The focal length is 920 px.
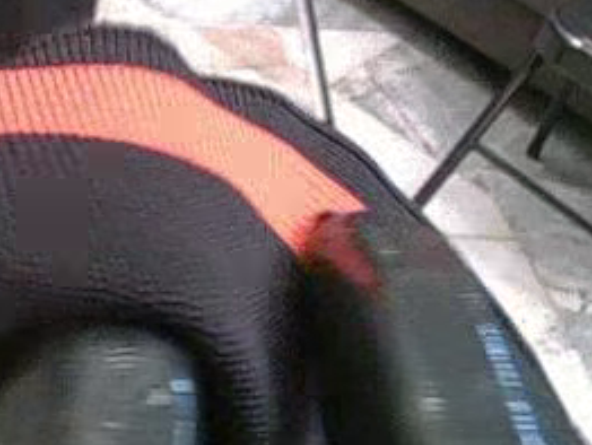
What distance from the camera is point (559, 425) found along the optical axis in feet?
0.23

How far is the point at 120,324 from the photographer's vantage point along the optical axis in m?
0.08

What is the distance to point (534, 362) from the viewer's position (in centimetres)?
8.0

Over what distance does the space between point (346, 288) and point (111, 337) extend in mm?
23

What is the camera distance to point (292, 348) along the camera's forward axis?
0.286 ft

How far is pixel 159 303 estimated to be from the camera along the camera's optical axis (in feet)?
0.26

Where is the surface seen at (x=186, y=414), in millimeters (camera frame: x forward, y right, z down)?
(72, -8, 15)

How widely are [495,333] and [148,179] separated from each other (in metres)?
0.03

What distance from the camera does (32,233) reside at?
77 millimetres

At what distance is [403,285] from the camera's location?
0.277 ft

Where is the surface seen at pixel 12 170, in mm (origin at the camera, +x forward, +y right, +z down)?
(81, -25, -5)

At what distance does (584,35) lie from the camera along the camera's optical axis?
3.468 feet

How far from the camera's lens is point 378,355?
0.253 ft

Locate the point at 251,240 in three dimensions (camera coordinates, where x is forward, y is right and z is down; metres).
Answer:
(0.088, -0.004, 0.002)
